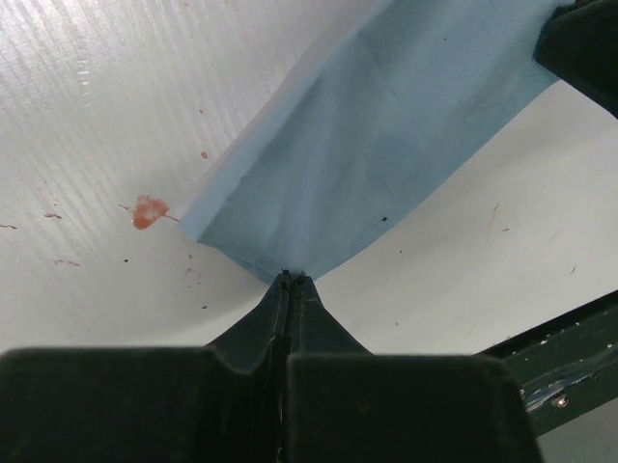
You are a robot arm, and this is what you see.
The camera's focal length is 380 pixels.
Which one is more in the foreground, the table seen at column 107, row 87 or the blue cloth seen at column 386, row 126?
The table.
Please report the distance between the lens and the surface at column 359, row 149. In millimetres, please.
134 millimetres.
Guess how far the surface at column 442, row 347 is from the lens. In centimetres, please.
21.2 centimetres.
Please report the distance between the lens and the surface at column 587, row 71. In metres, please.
0.101 metres.
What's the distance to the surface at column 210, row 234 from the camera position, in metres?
0.136 metres.
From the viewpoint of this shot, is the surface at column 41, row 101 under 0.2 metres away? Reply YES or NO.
YES.
